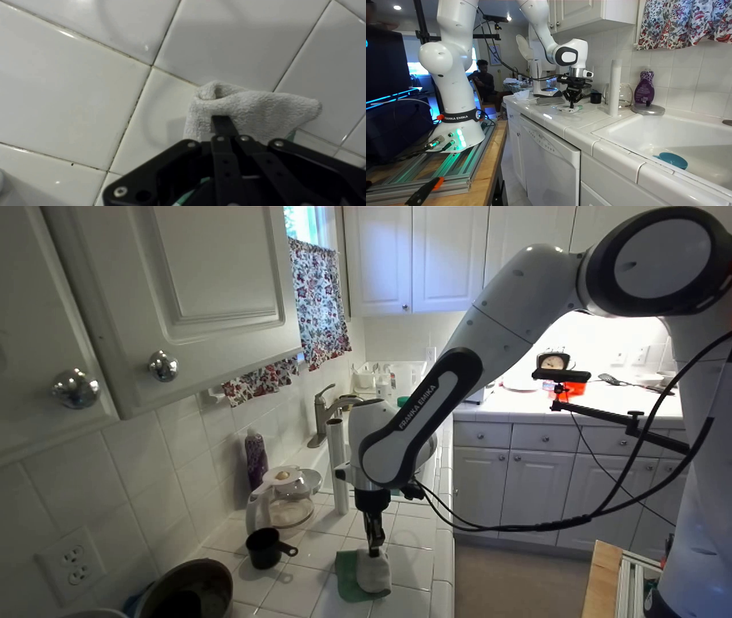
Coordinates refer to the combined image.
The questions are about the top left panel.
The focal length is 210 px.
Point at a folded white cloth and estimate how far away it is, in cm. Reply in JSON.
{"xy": [257, 111], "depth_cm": 16.9}
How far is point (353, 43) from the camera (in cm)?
18.7
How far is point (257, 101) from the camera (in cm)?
16.4
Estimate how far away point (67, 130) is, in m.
0.180
